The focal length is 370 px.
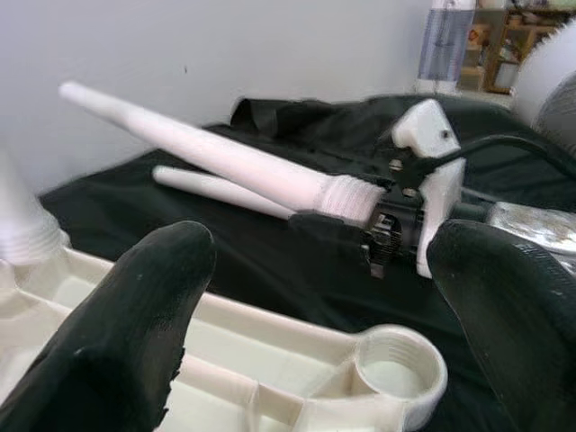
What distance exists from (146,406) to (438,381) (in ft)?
0.64

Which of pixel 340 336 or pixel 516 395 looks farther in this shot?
pixel 340 336

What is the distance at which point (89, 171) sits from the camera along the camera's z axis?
500mm

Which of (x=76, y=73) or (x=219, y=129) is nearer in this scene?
(x=76, y=73)

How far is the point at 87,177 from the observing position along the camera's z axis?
50.1 cm

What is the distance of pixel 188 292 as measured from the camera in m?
0.08

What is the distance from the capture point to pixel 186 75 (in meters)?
0.61

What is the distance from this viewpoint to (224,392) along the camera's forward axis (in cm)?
22.4

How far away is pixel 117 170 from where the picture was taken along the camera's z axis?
53.4cm

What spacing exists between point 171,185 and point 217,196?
77mm

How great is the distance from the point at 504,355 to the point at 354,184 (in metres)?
0.21

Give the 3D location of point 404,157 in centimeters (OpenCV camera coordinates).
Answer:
(7.0, -3.3, 22.1)

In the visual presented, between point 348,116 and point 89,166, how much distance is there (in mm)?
426

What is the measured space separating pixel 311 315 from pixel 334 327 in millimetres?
21

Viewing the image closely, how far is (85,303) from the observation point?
0.07 m

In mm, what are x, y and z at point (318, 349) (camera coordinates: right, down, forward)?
(20, 89, 240)

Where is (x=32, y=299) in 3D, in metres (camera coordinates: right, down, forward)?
(-0.199, 0.067, 0.287)

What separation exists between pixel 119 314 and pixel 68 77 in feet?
1.64

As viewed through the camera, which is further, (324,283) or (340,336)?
(324,283)

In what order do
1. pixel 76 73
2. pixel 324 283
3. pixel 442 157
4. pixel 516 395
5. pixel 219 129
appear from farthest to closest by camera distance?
pixel 219 129 > pixel 76 73 > pixel 324 283 > pixel 442 157 > pixel 516 395

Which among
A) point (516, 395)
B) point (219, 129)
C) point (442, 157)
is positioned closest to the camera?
point (516, 395)

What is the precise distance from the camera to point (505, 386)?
0.07 m

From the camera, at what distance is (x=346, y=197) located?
0.874 feet
